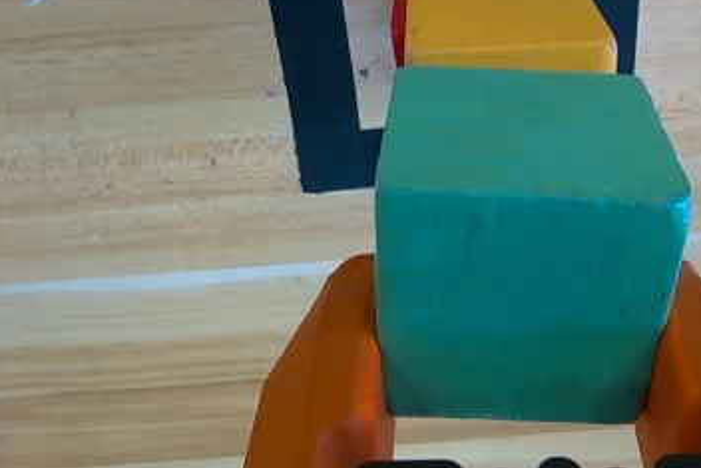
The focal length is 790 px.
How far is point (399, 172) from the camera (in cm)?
9.9
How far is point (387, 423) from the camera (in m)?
0.116
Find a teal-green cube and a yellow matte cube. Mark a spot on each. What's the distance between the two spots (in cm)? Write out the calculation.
Teal-green cube: pixel (532, 190), depth ≈ 9.6 cm
Yellow matte cube: pixel (502, 24), depth ≈ 14.8 cm
Offset across the image ≈ 3.4 cm
Depth offset = 14.8 − 9.6 = 5.2 cm
Total distance = √(offset across the image² + depth offset²) = √(3.4² + 5.2²) = 6.2 cm
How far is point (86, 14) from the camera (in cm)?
21.3
